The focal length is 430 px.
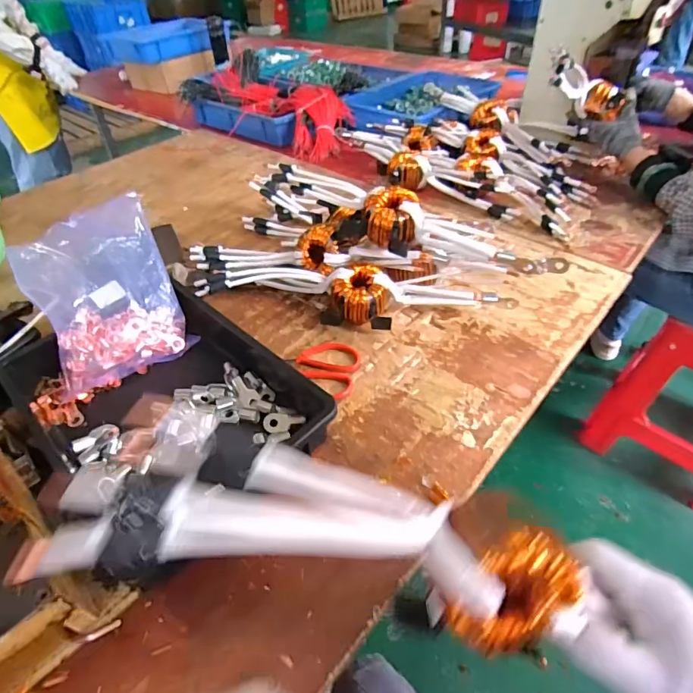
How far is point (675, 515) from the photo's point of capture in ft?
3.71

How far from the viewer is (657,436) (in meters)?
1.17

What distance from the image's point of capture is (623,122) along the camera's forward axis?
879mm

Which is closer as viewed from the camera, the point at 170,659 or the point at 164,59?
the point at 170,659

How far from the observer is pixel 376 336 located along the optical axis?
0.63 metres

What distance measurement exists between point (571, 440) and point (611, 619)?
115.4cm

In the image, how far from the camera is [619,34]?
0.96m

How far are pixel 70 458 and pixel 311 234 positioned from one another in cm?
42.7

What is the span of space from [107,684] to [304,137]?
1138mm

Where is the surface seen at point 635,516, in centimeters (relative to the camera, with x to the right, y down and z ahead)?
(76.4, 45.0, 114.8)

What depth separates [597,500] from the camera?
1.19 meters

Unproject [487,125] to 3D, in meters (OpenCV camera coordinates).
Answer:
(0.335, -0.526, 1.035)

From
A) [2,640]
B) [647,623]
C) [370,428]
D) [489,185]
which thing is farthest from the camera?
[489,185]

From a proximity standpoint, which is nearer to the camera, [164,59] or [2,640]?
[2,640]

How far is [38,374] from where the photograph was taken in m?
0.58

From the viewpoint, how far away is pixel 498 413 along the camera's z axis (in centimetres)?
52.1

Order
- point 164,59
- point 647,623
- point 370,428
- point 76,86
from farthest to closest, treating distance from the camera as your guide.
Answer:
point 76,86 → point 164,59 → point 370,428 → point 647,623

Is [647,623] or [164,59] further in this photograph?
[164,59]

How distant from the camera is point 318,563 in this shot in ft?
1.35

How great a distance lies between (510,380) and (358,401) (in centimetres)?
19.6

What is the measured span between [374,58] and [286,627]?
2350 millimetres

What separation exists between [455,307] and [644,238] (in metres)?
0.40

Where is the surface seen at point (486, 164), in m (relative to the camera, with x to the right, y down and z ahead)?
(0.285, -0.370, 0.886)
